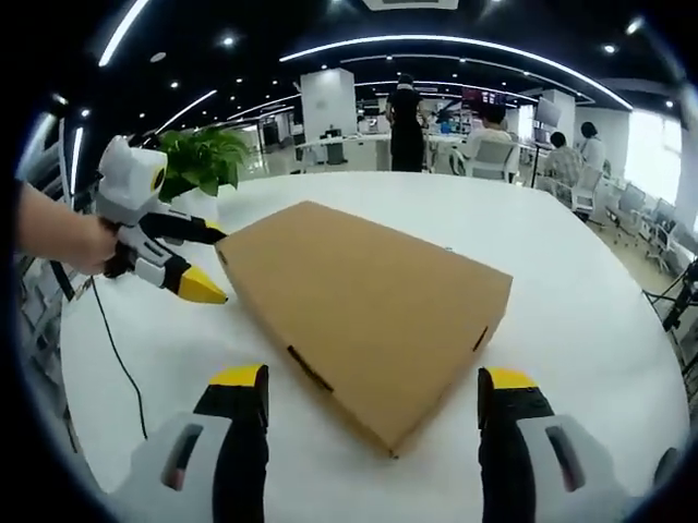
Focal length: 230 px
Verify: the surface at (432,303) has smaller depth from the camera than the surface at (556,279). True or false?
true
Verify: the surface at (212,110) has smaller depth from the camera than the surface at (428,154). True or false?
false
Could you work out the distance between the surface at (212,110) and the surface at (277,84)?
Roughly 2.01 m in a straight line.
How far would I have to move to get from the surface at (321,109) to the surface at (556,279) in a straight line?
About 5.72 m.
